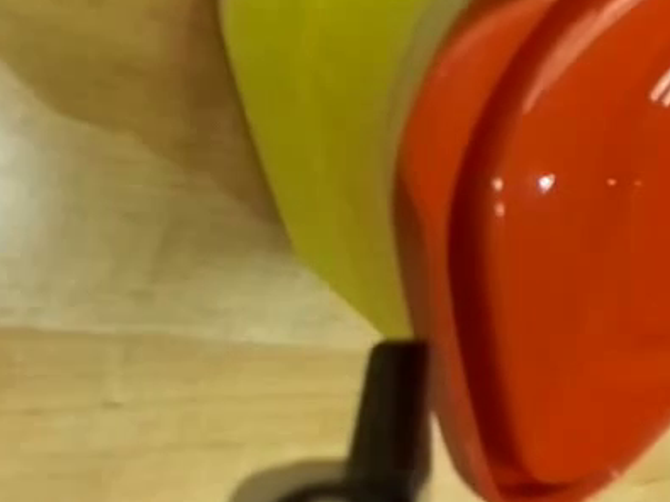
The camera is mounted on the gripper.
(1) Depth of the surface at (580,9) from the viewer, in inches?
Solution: 5.9in or so.
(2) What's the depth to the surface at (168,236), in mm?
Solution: Maybe 246mm.
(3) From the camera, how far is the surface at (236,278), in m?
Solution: 0.265m, roughly.
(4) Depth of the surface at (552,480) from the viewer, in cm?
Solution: About 20.7cm from the camera.
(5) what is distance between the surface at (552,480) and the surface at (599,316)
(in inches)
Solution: Roughly 1.4in in a straight line.
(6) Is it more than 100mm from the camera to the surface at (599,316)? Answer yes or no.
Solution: yes
